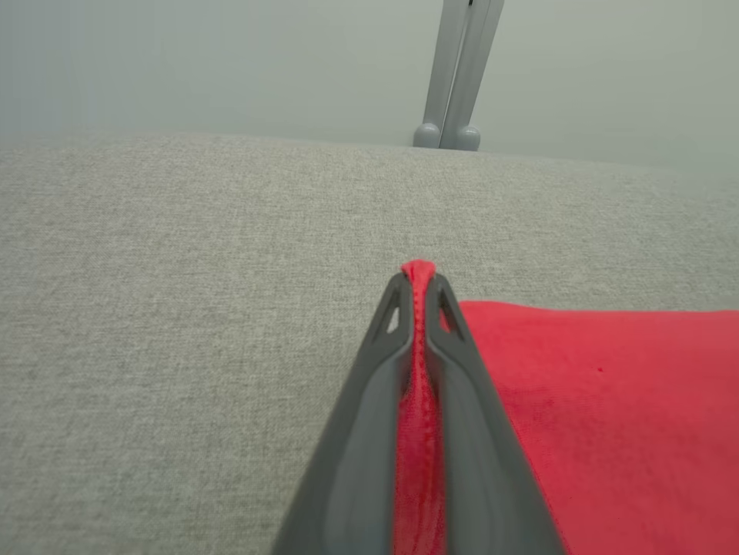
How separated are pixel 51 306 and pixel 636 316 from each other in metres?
0.244

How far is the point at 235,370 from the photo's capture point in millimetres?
137

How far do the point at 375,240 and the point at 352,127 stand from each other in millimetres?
426

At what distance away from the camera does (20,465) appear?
116 millimetres

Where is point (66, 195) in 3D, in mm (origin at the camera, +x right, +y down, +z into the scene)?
(-154, -42, 200)

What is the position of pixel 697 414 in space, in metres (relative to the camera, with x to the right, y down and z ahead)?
(0.121, 0.051, 0.126)

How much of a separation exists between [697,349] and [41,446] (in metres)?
0.240

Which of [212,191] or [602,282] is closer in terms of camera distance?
[602,282]

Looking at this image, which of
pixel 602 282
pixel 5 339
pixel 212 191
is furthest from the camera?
pixel 212 191

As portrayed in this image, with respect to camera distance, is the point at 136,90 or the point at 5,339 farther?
the point at 136,90

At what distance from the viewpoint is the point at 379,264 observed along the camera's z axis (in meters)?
0.174

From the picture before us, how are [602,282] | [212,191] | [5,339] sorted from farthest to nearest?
[212,191], [602,282], [5,339]

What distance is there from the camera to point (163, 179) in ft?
0.695

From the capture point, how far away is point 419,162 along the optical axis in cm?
24.1

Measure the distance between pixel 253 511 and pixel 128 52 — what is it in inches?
22.40

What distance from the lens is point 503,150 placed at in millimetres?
586

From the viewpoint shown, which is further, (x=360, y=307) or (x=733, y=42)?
(x=733, y=42)

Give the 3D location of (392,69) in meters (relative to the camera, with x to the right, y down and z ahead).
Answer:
(0.031, -0.281, 0.495)

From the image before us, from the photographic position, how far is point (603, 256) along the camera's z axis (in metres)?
0.187

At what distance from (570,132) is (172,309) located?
2.032 ft

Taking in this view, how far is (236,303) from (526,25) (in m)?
0.514

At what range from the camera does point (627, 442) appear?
119 millimetres

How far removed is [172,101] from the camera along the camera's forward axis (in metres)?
0.524
